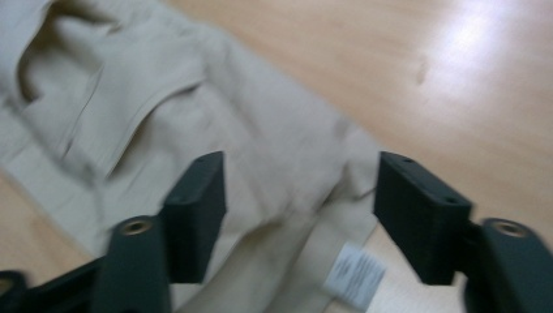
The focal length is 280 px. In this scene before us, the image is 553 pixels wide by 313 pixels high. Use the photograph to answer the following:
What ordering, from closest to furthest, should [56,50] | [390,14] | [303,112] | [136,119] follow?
[136,119] → [303,112] → [56,50] → [390,14]

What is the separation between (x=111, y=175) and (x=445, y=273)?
185mm

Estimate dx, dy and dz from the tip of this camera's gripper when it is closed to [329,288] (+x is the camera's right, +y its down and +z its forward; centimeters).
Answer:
(1.8, 6.1, 3.1)

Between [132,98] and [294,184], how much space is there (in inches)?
4.92

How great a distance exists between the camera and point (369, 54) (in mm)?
252

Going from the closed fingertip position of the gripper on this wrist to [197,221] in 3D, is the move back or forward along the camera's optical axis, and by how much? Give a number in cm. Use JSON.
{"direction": "back", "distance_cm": 4.4}

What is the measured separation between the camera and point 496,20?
28.5 centimetres

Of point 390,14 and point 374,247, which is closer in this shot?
point 374,247

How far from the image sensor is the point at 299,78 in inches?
9.16

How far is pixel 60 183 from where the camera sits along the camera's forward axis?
17.8 cm

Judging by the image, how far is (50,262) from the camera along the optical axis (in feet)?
0.49

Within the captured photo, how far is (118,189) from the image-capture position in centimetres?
17.5

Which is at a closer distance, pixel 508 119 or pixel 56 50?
pixel 508 119

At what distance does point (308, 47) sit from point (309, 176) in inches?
5.42

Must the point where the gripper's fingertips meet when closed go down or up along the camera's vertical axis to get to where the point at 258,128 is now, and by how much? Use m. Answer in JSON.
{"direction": "up", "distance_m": 0.026}

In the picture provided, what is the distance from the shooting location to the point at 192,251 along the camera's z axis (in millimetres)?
70

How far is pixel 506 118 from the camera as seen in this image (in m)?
0.21

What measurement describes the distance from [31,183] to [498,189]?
292mm

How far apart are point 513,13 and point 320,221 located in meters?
0.31

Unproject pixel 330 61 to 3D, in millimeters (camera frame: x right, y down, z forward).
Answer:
(47, -82, 246)

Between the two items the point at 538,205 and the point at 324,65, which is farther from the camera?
the point at 324,65

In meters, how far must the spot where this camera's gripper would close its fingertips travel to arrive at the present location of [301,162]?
0.07

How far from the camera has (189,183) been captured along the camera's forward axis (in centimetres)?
7.8

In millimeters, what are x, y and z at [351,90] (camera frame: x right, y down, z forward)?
(60, -52, 225)

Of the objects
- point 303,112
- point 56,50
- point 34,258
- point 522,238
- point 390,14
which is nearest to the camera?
point 522,238

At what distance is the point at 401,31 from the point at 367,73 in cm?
7.7

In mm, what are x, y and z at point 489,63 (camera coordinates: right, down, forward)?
(186, -81, 244)
